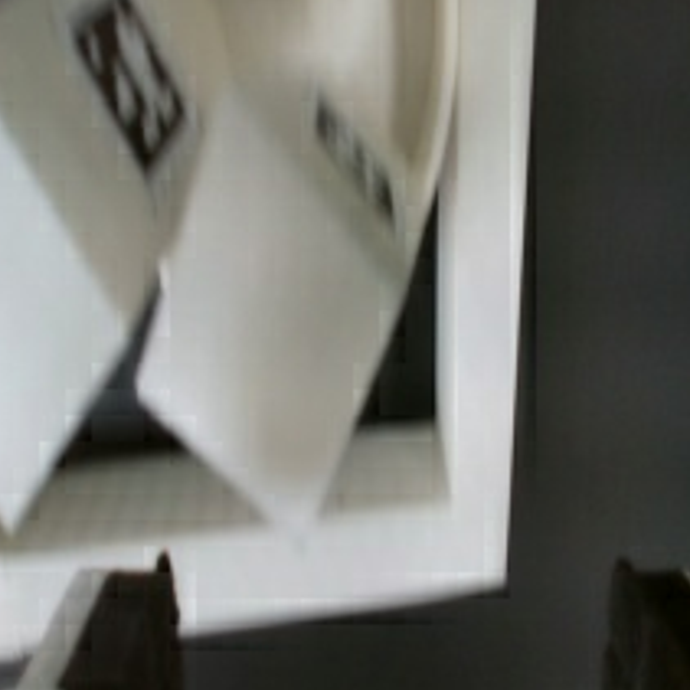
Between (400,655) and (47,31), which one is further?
(400,655)

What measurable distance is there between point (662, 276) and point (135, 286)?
0.186 meters

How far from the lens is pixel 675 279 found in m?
0.194

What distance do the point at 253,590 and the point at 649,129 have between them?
0.167 metres

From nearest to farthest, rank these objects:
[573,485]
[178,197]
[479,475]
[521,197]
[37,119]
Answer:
[37,119], [178,197], [521,197], [479,475], [573,485]

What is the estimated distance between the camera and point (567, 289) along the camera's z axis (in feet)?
0.636

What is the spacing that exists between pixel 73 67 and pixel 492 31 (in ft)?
0.337

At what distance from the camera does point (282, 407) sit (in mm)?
97

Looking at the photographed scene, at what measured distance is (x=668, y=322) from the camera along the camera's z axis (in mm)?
199

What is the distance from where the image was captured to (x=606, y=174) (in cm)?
18.3

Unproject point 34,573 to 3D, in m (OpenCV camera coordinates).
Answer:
(-0.106, 0.044, 0.181)

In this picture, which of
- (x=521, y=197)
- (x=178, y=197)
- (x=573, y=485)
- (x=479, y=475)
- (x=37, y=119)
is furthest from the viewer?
(x=573, y=485)

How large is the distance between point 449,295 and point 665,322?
96 millimetres

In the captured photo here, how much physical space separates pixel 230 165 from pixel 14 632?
16.0 centimetres

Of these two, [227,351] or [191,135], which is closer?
[227,351]

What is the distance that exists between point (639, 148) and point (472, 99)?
77 mm

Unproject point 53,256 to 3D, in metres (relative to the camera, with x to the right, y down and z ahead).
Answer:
(-0.050, -0.009, 0.090)

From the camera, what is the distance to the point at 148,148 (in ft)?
0.363

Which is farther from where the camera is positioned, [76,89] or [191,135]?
[191,135]

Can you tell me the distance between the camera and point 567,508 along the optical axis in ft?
0.720

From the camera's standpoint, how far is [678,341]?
0.201m

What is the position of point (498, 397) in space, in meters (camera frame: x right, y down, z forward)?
(0.051, 0.010, 0.170)

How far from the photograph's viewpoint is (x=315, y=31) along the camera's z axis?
0.159 metres
